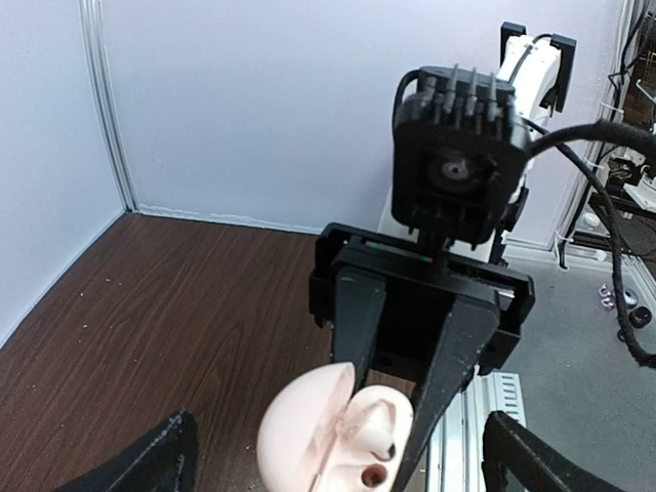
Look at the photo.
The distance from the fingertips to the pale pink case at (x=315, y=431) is 0.6 inches.
